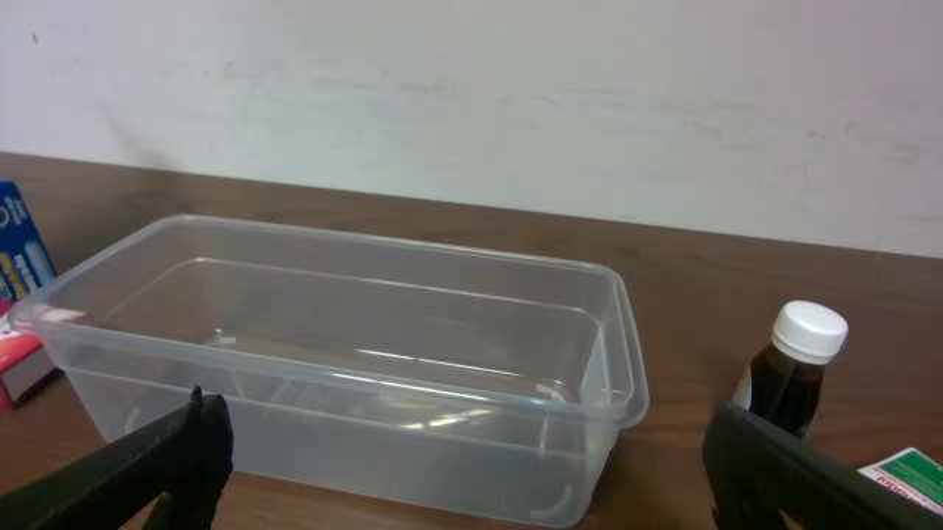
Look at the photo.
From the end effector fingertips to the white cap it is 225 mm.
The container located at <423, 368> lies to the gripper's left.
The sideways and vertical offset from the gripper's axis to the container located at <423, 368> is 34 mm to the left and 147 mm down.
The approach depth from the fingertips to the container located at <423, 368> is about 218 mm.
